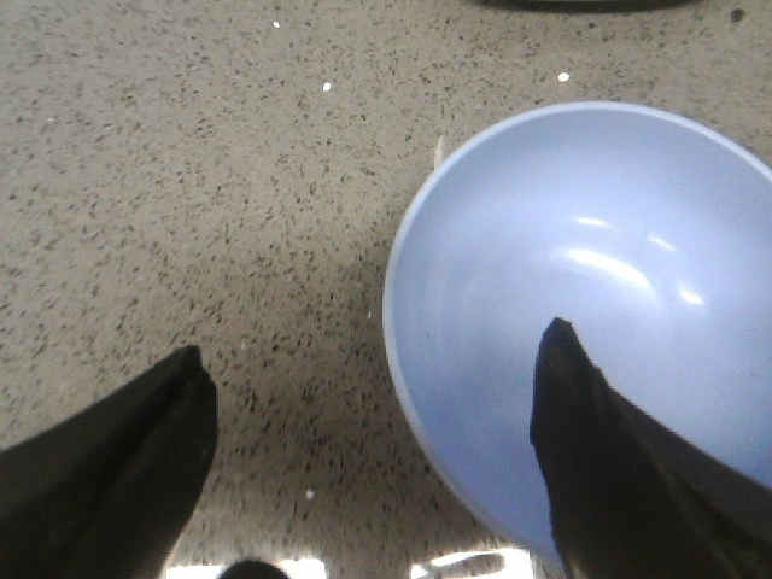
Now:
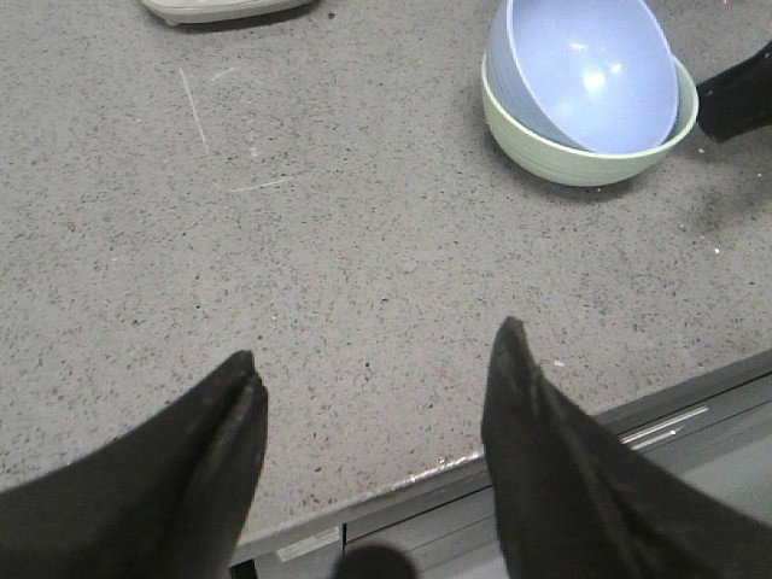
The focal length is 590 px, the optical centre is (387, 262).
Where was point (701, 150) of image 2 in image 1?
out of view
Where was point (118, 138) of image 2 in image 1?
[345, 220]
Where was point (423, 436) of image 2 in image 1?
out of view
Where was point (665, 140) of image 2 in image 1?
out of view
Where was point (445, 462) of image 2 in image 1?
out of view
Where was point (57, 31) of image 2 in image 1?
out of view
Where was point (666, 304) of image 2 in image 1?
out of view
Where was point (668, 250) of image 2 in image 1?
out of view
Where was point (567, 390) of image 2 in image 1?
out of view
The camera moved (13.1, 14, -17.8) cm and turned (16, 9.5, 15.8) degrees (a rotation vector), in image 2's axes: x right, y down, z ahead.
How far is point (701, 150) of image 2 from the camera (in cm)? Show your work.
Match in image 1: out of view, so can't triangulate
Depth by eye ≈ 42.2 cm
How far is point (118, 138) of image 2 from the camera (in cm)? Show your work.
Match in image 1: (345, 220)
Lens distortion: small
Corrected for the turn = (345, 220) rotated by (-16, -9.5, -15.8) degrees = (256, 414)
Disparity in y = 414 − 138 = 276 px
Pixels from centre = 414 − 262 = 152 px
Depth = (focal length × move down − pixels from centre × move ahead) ÷ disparity = (590 × 14 − 152 × (-17.8)) ÷ 276 = (8260 − (-2705.6)) ÷ 276 = 10965.6 ÷ 276 = 39.7 cm
